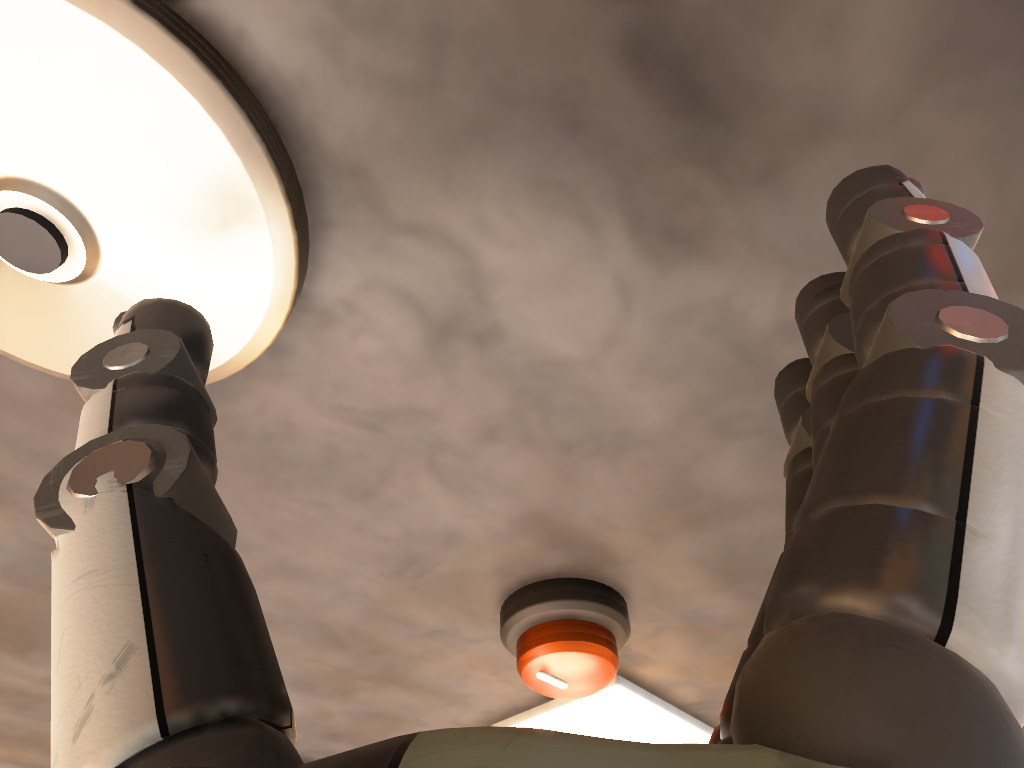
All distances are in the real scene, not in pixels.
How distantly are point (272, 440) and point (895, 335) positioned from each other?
20.4 cm

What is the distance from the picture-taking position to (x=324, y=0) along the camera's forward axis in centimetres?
13.4

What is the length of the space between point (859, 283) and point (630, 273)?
0.090 metres

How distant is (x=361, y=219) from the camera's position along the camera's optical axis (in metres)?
0.166

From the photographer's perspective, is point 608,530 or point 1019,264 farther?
point 608,530

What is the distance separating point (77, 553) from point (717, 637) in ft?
1.012

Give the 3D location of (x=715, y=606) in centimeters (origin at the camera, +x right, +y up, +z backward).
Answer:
(10.1, -11.1, -29.3)

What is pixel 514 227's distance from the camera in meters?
0.168

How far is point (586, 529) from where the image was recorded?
0.254 metres

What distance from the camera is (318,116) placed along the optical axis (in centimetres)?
14.9

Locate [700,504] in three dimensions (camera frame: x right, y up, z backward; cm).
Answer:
(7.8, -5.0, -24.4)

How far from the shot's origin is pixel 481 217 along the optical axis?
16.6 centimetres

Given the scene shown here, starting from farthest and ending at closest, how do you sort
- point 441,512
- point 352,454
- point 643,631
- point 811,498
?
point 643,631
point 441,512
point 352,454
point 811,498

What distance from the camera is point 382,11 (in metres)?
0.135

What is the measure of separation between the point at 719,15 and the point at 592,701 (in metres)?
0.338

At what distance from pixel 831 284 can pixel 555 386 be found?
0.098 metres

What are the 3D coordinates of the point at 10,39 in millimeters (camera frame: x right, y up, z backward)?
(-106, 73, -125)

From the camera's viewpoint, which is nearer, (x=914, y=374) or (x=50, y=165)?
(x=914, y=374)

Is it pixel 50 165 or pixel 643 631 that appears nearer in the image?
pixel 50 165

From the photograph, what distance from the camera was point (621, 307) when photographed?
185mm

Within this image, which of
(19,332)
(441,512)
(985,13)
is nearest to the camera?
(985,13)

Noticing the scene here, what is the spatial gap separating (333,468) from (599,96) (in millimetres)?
162

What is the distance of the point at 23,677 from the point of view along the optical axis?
33.7 centimetres
